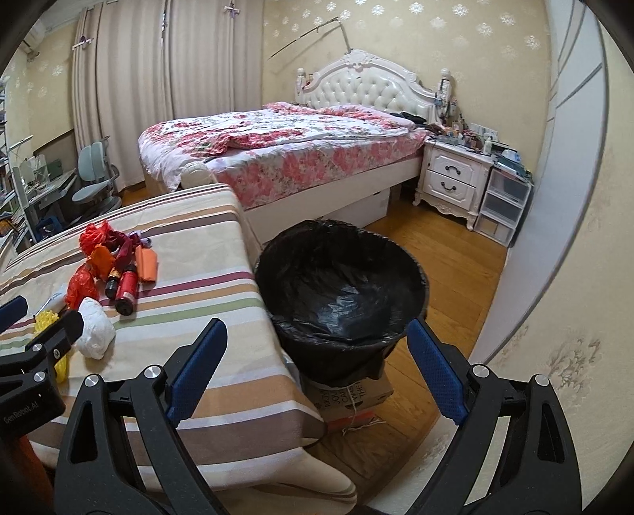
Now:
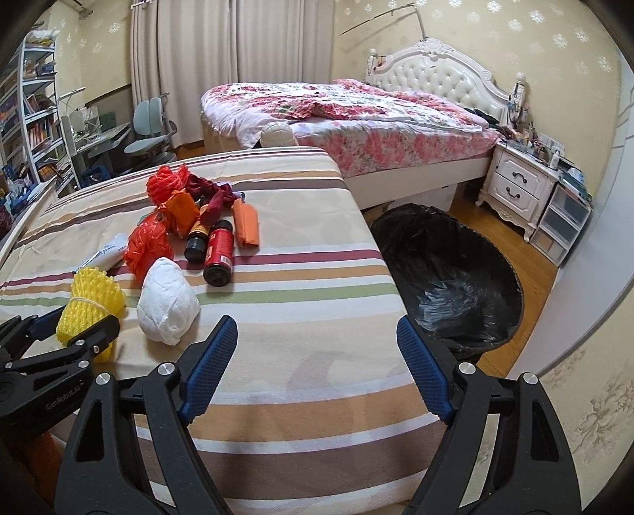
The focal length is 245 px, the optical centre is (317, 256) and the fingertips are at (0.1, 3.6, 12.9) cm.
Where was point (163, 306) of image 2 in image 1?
[87, 331]
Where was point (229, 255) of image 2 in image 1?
[131, 291]
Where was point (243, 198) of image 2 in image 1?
[148, 243]
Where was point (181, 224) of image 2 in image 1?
[102, 271]
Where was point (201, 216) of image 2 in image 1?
[114, 263]
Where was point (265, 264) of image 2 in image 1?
[159, 295]
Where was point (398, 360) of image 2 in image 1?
[250, 360]
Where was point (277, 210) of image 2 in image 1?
[174, 249]
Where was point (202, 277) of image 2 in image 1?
[115, 309]
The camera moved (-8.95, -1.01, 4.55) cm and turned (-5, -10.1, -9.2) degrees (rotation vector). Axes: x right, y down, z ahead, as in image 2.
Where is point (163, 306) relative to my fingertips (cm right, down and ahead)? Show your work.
Match in image 1: (87, 331)
Lens distortion: too large to triangulate
Estimated depth ~ 13.2 cm
Right of the camera ~ -9.9 cm
Down from the camera ~ 3.3 cm
From the fingertips = (right, down, depth) - fingertips = (-9.9, 3.3, 13.2) - (0.1, 3.6, 12.9) = (-10.0, -0.3, 0.3) cm
If I closed now, would that point be between the fingertips? no
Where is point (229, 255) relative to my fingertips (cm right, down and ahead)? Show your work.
Match in image 1: (131, 291)
Lens distortion: too large to triangulate
Estimated depth ~ 19.0 cm
Right of the camera ~ -7.2 cm
Down from the camera ~ 0.0 cm
From the fingertips = (right, down, depth) - fingertips = (-7.2, 0.0, 19.0) - (0.1, 3.6, 12.9) = (-7.3, -3.6, 6.1) cm
If I closed now, would that point be between the fingertips? no
